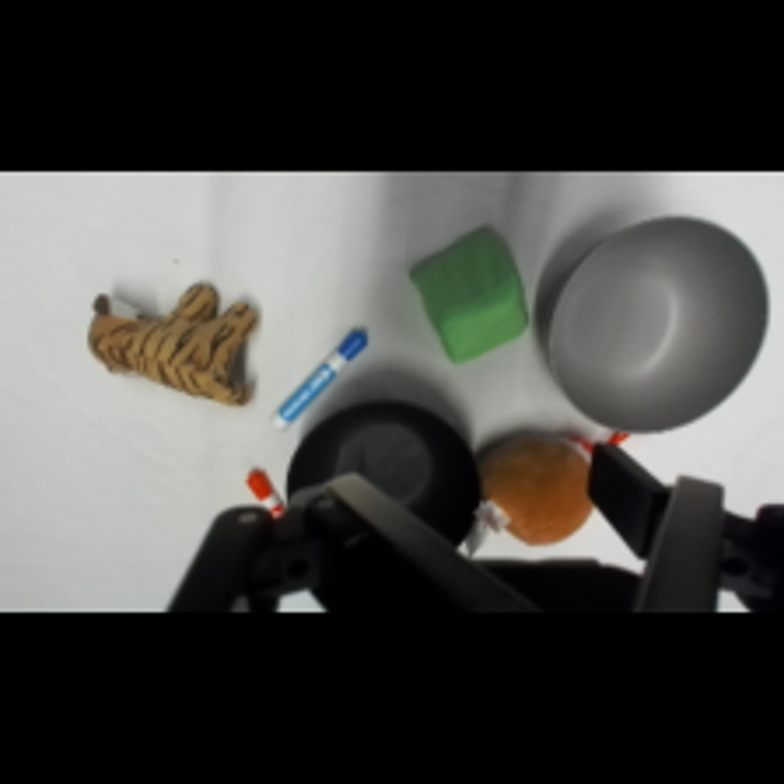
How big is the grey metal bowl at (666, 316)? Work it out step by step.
Real size ≈ 16.4 cm
Edges: (590, 256), (729, 394)
Apparent size = √((729 − 590)² + (394 − 256)²) = 196 px
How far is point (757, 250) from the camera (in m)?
0.386
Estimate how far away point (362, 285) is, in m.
0.389
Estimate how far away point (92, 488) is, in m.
0.442
